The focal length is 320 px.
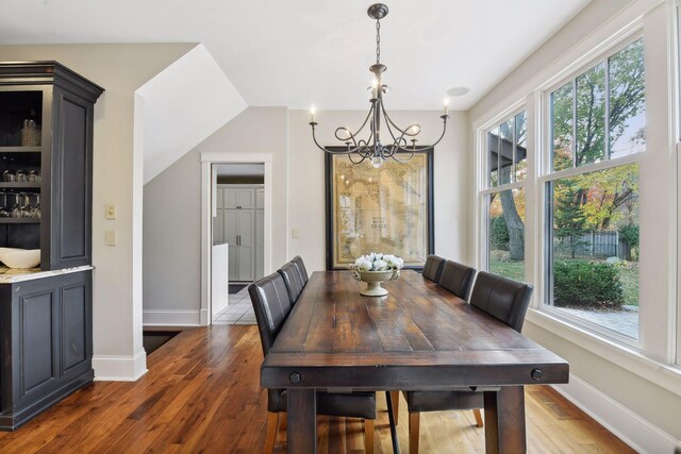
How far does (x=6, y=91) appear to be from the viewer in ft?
6.95

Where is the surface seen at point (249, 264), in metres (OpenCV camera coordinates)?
(-1.78, 0.73, 6.20)

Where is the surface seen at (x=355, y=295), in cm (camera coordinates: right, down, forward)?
(10, 44, 203)

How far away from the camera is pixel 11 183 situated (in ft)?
6.85

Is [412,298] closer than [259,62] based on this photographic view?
Yes

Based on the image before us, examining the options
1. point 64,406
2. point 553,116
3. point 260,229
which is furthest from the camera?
point 260,229

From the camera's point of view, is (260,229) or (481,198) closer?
(481,198)

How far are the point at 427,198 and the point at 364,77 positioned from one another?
62.3 inches

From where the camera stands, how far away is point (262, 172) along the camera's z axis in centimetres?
615

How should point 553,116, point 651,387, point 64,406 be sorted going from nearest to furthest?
point 651,387 < point 64,406 < point 553,116

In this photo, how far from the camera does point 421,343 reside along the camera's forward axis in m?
1.22

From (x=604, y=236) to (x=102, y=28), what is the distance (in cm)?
372

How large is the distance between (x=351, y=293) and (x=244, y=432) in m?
1.01

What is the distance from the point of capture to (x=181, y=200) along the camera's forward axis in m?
3.67

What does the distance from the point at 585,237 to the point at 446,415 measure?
1.51 meters

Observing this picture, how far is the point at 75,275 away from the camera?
7.48ft

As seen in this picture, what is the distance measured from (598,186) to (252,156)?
10.5 ft

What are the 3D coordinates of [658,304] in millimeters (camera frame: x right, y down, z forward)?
(1595, 390, 1587)

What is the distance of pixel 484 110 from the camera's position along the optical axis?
11.3ft

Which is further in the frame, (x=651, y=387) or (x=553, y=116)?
(x=553, y=116)

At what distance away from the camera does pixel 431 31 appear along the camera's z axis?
2283mm

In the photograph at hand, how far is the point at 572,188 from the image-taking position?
2268 millimetres

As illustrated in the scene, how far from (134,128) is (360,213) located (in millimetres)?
2362
